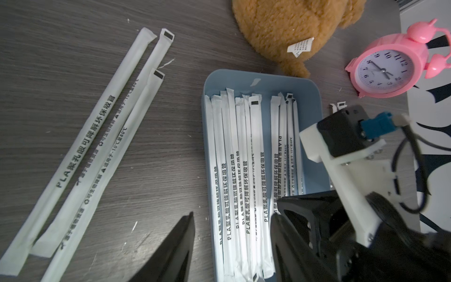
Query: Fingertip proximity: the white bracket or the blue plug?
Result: the white bracket
